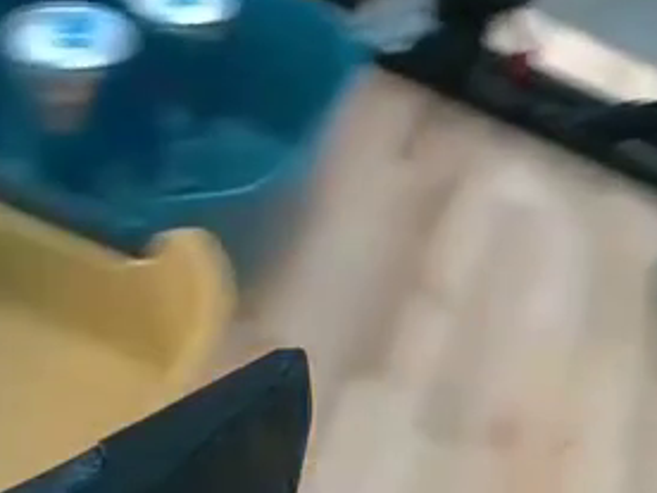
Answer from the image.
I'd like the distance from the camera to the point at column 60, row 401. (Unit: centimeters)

Approx. 43 cm.

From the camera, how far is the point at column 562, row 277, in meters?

Approx. 0.55 m.

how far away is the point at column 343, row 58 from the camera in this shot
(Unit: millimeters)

Approx. 491 mm.

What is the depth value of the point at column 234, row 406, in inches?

Approx. 3 in.

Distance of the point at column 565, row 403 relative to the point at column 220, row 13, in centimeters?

Approx. 31 cm.

